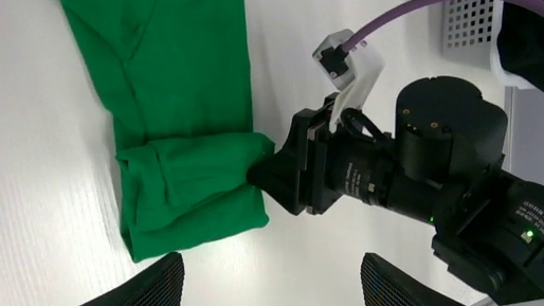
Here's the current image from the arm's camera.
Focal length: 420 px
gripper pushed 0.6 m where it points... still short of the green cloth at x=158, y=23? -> no
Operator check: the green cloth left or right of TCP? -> left
